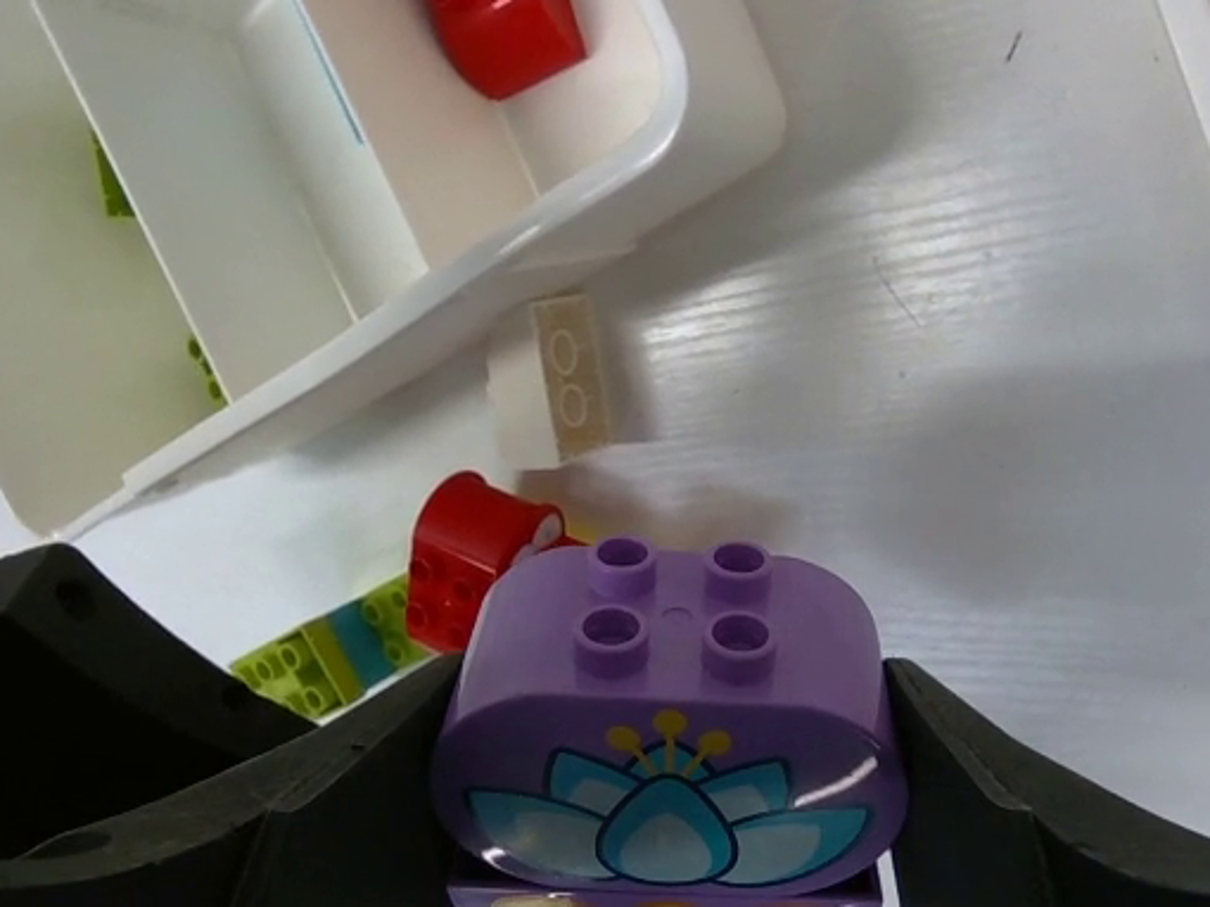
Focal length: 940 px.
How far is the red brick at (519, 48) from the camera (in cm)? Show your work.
Actual span ≈ 3.9 cm
Endpoints: (442, 48), (587, 48)
Span in pixels = 587 − 442 = 145 px
Distance = focal length × actual span / span in pixels = 940 × 3.9 / 145 = 25.3 cm
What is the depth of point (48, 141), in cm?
31.1
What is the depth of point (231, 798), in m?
0.087
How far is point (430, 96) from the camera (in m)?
0.243
